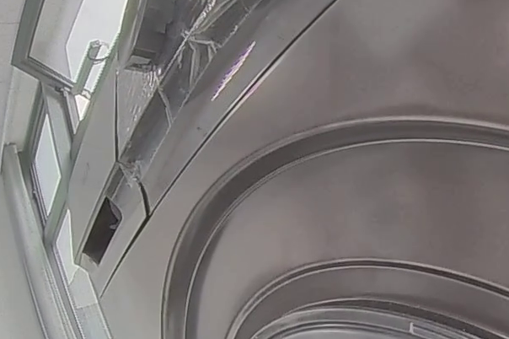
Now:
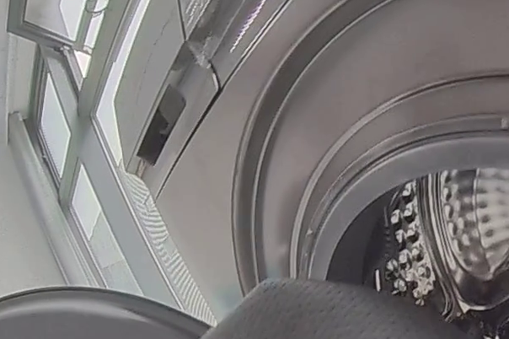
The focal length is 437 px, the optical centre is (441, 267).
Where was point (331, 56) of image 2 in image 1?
[247, 210]
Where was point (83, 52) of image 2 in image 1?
[82, 96]
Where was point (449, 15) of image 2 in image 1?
[359, 192]
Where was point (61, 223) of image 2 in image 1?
[42, 261]
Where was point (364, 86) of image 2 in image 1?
[279, 247]
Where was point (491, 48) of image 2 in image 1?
[403, 236]
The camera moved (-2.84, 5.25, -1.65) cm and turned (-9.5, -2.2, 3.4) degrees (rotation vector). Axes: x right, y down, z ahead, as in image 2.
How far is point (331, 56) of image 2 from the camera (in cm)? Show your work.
Match in image 1: (247, 210)
Lens distortion: too large to triangulate
Depth by eye: about 19.9 cm
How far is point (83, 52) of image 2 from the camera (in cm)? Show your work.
Match in image 1: (82, 96)
Lens distortion: too large to triangulate
Depth by eye: about 178.9 cm
